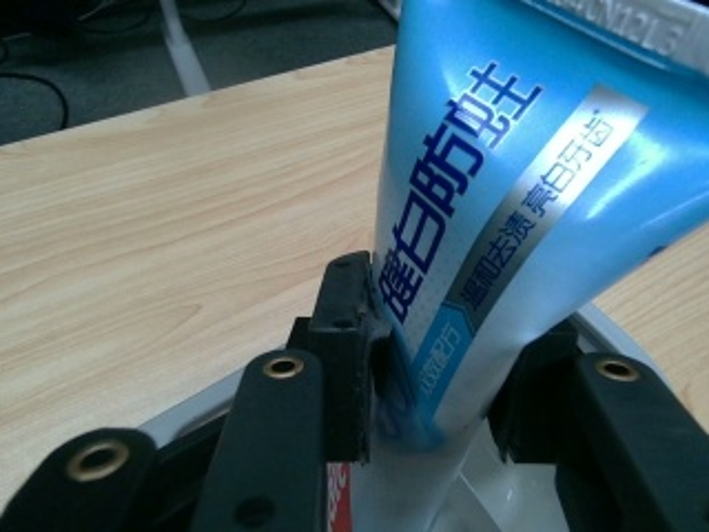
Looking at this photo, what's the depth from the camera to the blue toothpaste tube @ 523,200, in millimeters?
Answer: 64
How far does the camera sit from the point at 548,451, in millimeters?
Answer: 80
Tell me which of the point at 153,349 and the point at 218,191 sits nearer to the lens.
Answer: point at 153,349
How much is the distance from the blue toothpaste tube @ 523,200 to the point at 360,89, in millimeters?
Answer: 329
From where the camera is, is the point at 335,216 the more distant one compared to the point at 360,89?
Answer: no
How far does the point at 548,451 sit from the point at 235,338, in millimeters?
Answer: 191
